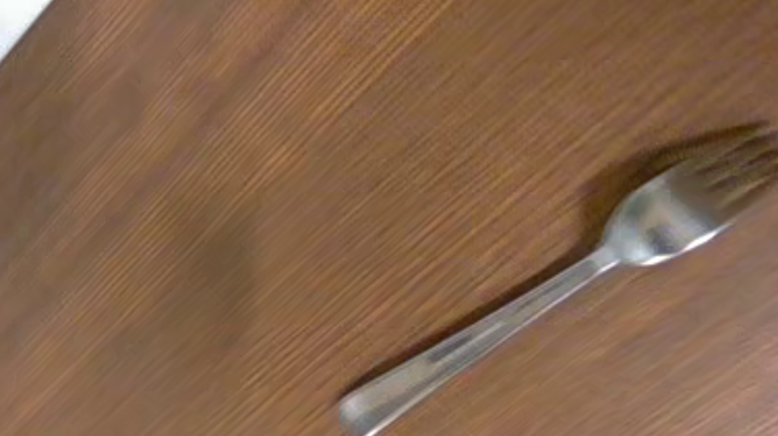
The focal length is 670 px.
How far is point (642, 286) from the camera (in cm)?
24.2
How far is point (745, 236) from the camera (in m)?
0.232
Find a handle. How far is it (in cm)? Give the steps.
Pixel: (396, 391)
Opposite edges: (347, 424), (573, 264)
Span in the image = √((573 - 347)² + (424 - 264)²) = 277 px
Physical span ≈ 10.8 cm
Depth = focal length · physical span / span in the image = 670 · 10.8 / 277 = 26.1 cm
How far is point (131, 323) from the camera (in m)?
0.310
